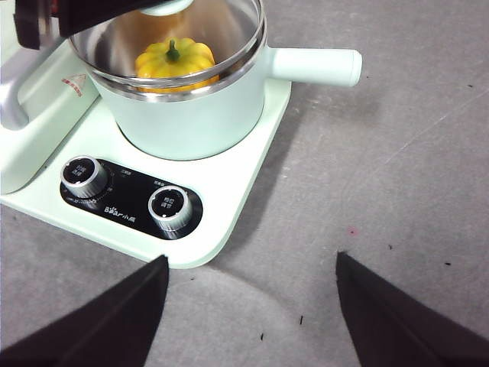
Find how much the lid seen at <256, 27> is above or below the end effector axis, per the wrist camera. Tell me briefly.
Go 3.5 in up.
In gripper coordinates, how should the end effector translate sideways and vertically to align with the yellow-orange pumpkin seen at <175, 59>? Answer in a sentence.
It's 2.8 in left and 2.5 in up in the gripper's frame.
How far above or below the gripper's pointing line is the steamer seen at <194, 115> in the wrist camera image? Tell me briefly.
0.9 in up in the wrist view.
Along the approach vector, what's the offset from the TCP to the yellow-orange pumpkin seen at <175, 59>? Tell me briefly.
9.3 in from the fingertips.
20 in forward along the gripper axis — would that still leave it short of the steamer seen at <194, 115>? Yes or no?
no
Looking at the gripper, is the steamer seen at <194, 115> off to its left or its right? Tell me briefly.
Left, I think.
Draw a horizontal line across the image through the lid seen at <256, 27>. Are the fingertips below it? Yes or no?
Yes.
